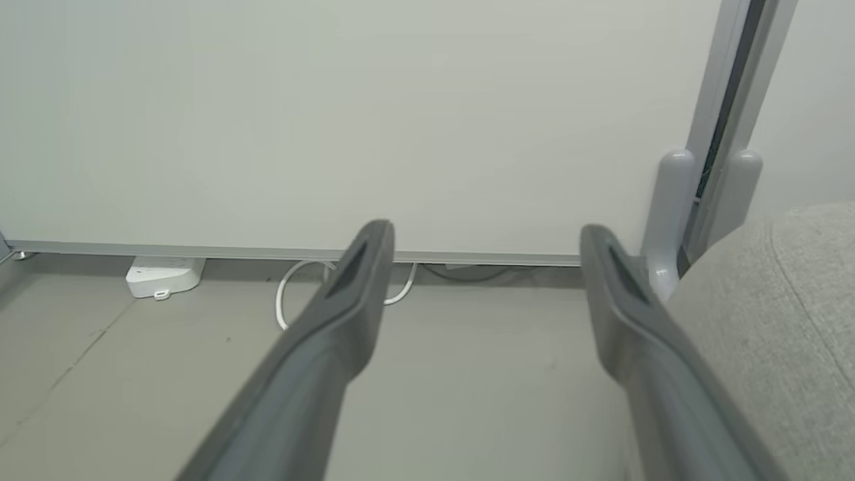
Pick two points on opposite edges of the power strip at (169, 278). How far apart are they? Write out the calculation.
Real span ~ 10.3 cm
Endpoints: (125, 278), (200, 279)
Apparent span = sqrt((200 - 125)**2 + (279 - 278)**2) = 75 px
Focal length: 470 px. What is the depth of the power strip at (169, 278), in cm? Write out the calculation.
Distance from the camera = focal length * real span / apparent span = 470 * 10.3 / 75 = 64.5 cm
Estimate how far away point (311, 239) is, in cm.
65.0
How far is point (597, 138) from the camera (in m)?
0.552
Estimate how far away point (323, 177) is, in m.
0.593
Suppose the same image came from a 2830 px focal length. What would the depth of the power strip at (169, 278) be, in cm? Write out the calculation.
Distance from the camera = focal length * real span / apparent span = 2830 * 10.3 / 75 = 388.7 cm
